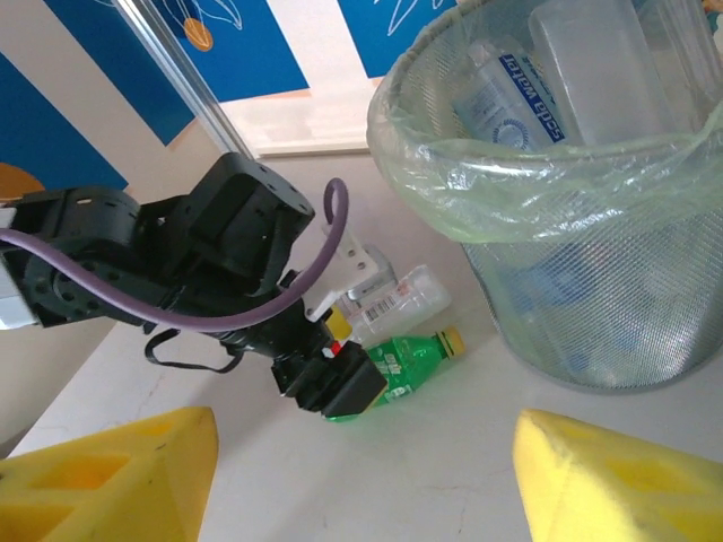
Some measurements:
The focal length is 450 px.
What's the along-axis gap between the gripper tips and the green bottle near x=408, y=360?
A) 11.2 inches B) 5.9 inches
A
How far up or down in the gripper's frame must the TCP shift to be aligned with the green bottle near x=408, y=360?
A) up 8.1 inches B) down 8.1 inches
B
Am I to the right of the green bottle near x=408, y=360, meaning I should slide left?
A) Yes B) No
B
